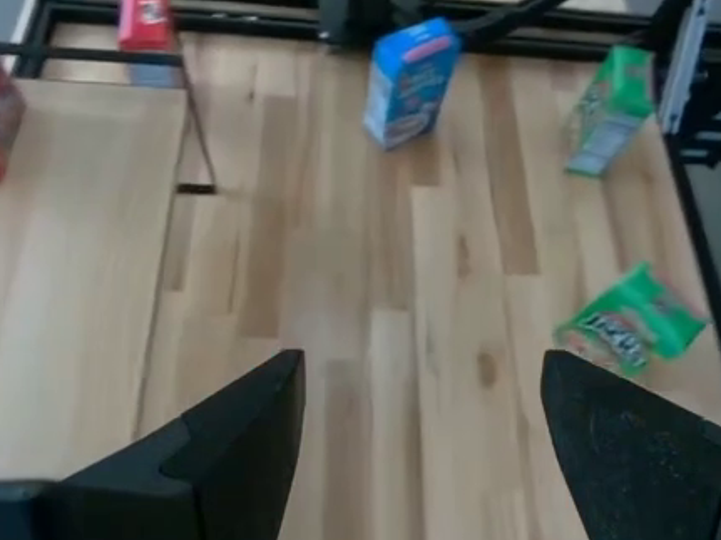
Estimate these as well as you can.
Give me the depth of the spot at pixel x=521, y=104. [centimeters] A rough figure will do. 66 cm
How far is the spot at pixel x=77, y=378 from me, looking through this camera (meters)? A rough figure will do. 0.34 m
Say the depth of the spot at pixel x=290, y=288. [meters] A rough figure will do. 0.53 m
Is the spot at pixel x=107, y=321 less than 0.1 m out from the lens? no
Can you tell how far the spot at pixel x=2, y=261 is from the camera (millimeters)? 364 mm
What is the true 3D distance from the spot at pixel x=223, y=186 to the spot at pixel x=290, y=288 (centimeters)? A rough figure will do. 14 cm
